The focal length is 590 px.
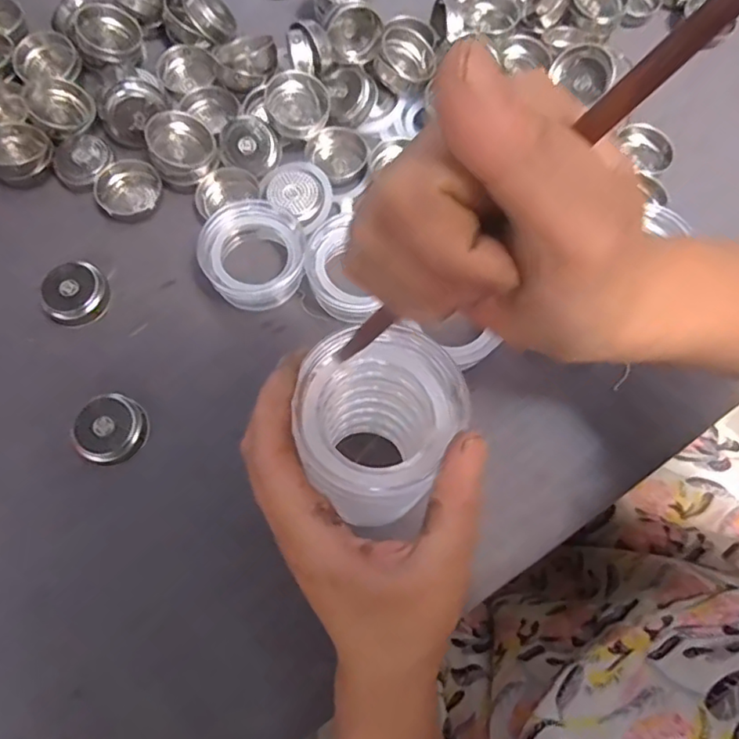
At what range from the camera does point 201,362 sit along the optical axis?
1.262 ft

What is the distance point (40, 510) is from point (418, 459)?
9.78 inches

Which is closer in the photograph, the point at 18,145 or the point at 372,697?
the point at 372,697

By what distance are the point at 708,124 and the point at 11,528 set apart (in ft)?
1.818

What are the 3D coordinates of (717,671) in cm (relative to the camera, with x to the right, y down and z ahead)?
(15.5, 13.4, 26.4)

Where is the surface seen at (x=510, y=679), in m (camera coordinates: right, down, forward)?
(0.096, 0.212, 0.401)

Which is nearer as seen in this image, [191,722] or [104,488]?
[191,722]

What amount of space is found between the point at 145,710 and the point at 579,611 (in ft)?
0.959

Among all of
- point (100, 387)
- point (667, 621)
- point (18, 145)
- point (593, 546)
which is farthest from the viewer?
point (593, 546)

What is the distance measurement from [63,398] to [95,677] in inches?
6.47

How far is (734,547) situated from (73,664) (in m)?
0.435

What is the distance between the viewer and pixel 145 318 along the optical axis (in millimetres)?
391

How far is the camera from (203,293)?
1.318 ft

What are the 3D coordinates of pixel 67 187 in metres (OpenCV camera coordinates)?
(-0.217, -0.131, 0.423)

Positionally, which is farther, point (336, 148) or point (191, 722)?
point (336, 148)

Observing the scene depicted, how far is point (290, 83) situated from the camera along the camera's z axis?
1.387ft

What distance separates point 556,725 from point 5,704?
0.296 m

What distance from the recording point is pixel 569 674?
1.117ft

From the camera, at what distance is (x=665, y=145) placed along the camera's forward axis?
0.455m

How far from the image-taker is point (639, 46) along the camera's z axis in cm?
50.4

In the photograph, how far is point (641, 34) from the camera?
0.504 m

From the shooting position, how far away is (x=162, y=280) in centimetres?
40.2

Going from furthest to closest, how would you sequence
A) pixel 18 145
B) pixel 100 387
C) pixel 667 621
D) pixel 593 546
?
pixel 593 546 → pixel 18 145 → pixel 100 387 → pixel 667 621
